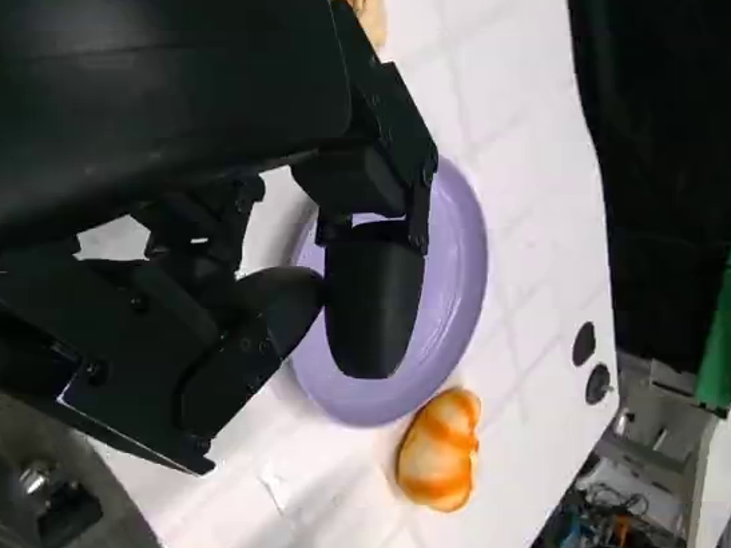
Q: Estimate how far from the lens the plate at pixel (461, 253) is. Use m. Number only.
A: 0.437
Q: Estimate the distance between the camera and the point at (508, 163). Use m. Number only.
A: 0.471
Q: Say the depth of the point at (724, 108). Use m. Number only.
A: 0.708
